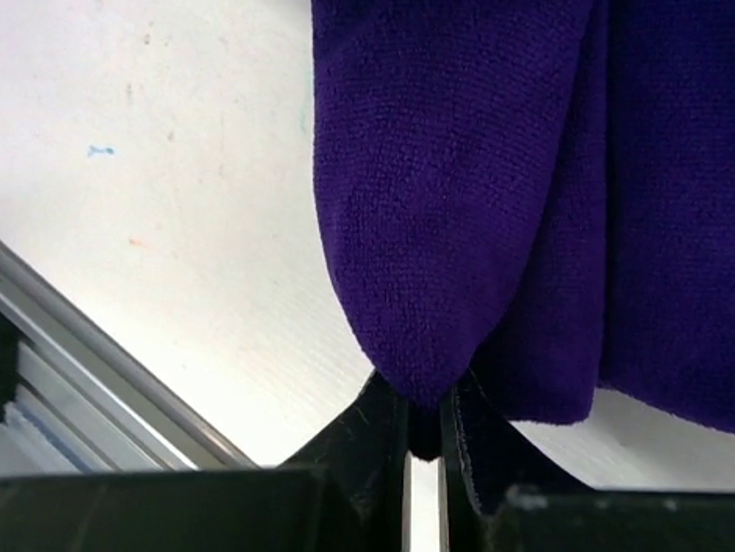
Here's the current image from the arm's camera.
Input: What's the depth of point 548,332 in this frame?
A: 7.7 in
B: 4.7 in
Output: B
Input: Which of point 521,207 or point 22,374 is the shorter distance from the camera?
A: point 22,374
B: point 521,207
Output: B
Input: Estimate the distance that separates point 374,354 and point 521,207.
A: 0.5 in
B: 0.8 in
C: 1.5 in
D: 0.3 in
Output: C
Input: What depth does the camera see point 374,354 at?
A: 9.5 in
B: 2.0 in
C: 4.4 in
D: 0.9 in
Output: C
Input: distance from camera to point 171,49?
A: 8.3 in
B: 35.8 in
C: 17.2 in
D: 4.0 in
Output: A
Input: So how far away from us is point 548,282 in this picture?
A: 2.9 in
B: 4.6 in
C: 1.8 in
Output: B
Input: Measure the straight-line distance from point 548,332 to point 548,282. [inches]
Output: 0.4 in.
